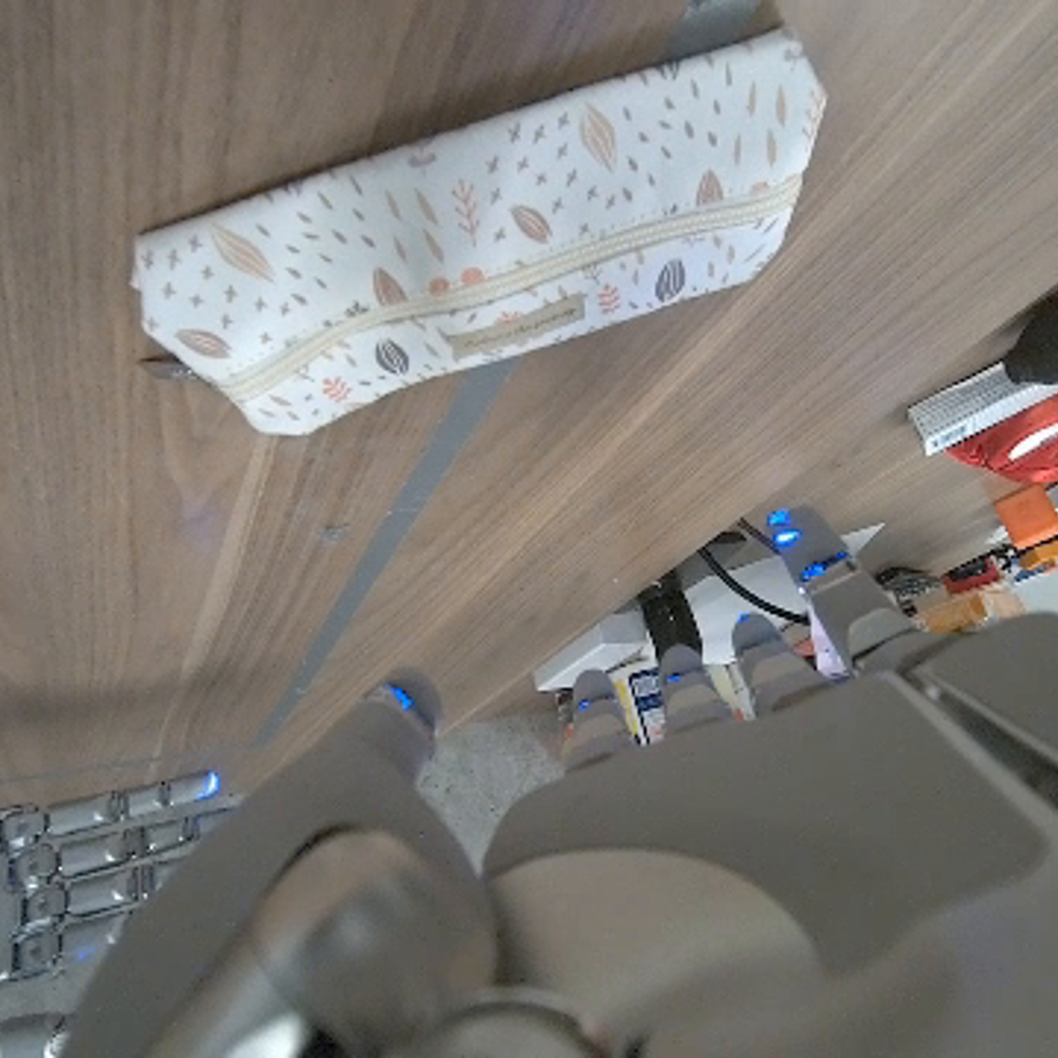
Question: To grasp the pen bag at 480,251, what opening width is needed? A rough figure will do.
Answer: 80 millimetres.

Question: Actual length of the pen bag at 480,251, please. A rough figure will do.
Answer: 201 millimetres.

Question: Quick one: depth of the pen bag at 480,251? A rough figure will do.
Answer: 199 millimetres.

